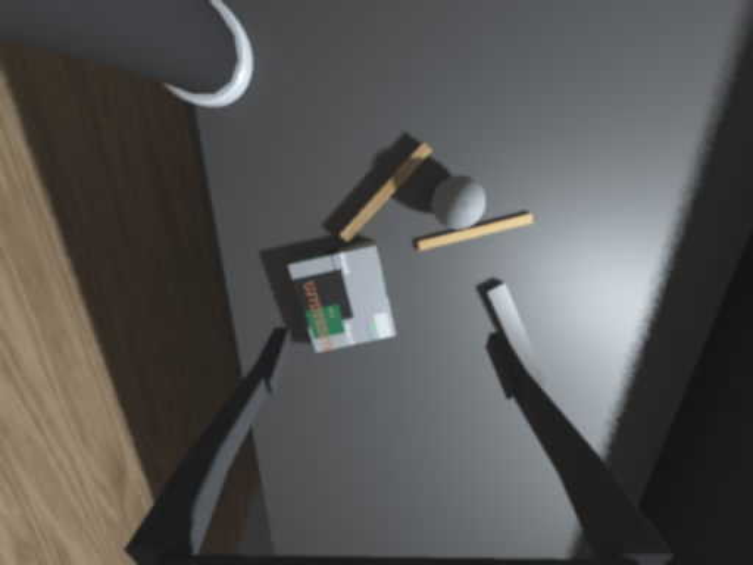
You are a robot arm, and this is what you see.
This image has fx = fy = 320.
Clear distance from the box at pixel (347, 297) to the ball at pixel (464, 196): 3 inches
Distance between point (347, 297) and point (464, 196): 7 inches
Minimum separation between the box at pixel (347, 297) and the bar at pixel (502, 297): 5 inches
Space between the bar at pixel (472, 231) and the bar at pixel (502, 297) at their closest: 3 inches
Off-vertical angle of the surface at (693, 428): 0°
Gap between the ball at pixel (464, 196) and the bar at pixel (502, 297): 4 inches
